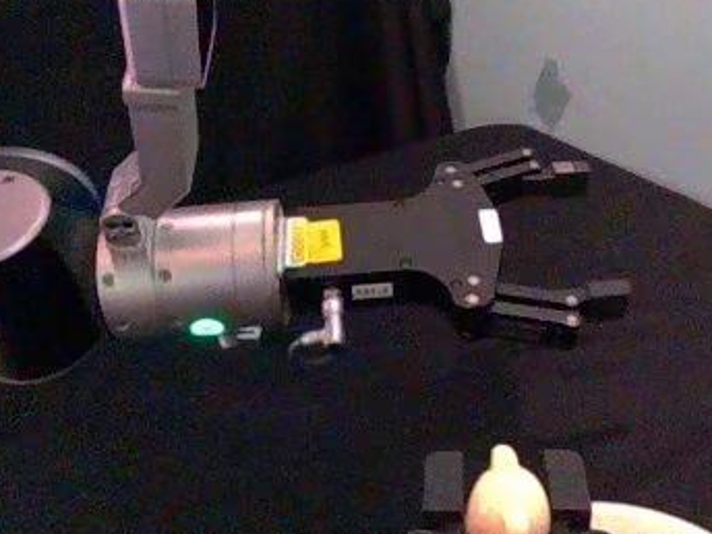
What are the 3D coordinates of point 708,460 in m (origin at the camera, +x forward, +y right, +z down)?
(0.388, 0.174, 0.096)

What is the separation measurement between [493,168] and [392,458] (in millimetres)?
162

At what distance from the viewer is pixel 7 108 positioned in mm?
856

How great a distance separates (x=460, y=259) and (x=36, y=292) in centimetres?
17.1

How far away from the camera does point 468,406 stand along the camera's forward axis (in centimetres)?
46.3

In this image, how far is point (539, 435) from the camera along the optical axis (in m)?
0.430

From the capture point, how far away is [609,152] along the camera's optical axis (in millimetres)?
733

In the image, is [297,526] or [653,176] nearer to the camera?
[297,526]

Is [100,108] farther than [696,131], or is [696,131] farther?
[100,108]

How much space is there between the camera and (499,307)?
337 millimetres

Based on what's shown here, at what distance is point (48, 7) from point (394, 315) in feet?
1.690

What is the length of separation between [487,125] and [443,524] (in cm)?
77.4

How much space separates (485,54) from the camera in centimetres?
89.3

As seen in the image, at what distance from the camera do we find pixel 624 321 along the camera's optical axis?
0.506 metres

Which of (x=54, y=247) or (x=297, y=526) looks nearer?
(x=54, y=247)

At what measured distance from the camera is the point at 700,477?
0.379 m

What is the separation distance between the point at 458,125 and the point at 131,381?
0.606 m

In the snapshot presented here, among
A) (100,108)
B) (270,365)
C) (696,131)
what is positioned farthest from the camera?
(100,108)

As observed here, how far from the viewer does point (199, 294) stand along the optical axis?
35.0cm

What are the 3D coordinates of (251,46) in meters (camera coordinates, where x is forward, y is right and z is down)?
(0.922, -0.115, -0.247)

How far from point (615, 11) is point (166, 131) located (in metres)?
0.491

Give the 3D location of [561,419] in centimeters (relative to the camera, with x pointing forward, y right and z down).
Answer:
(43.8, 11.2, 8.3)

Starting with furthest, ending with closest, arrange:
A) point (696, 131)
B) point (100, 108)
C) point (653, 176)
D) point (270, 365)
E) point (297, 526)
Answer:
point (100, 108) → point (653, 176) → point (696, 131) → point (270, 365) → point (297, 526)
